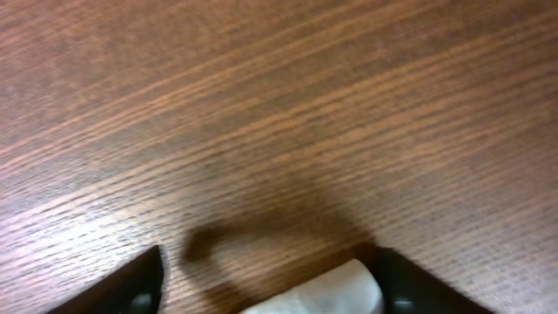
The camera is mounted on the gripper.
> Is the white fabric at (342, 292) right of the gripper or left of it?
right
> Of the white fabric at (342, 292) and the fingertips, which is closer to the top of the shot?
the fingertips
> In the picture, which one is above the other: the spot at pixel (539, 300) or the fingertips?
the fingertips
